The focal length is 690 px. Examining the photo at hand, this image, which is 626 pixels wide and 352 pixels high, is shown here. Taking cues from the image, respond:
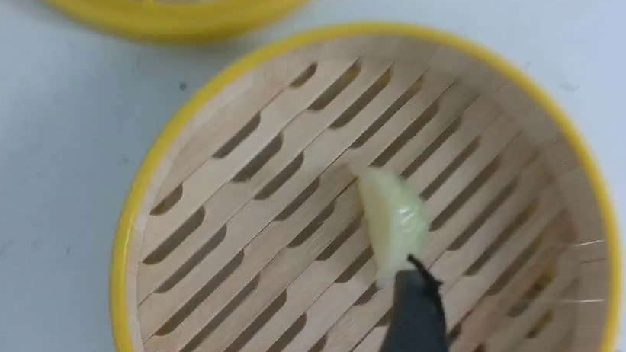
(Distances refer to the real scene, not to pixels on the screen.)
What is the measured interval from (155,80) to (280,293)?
136 millimetres

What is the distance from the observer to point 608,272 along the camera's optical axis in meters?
0.322

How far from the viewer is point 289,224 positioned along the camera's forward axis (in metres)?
0.343

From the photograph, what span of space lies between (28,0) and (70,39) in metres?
0.031

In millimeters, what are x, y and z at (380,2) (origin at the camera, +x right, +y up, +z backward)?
(39, 101, -397)

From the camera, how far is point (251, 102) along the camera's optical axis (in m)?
0.348

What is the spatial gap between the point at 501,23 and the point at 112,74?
22.4 cm

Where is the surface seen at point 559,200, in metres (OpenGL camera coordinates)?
(0.122, -0.012, -0.339)

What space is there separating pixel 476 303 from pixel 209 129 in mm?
158

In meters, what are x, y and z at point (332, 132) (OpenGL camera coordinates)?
(0.010, 0.022, -0.353)

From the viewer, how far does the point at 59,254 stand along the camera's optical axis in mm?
360

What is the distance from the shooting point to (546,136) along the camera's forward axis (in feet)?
1.092

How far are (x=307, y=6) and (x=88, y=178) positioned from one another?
15.3 centimetres

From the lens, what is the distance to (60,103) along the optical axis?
371mm

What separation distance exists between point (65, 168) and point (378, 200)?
0.165 m

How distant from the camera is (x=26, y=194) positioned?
1.188 ft

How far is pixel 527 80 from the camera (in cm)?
32.6

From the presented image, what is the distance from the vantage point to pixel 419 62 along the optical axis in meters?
0.344

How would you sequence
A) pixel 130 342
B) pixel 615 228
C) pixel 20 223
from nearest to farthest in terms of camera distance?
pixel 130 342, pixel 615 228, pixel 20 223

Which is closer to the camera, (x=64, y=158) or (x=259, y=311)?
(x=259, y=311)

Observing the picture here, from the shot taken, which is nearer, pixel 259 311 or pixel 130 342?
pixel 130 342

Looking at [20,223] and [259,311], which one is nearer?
[259,311]

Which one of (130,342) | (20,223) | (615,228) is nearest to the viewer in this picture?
(130,342)
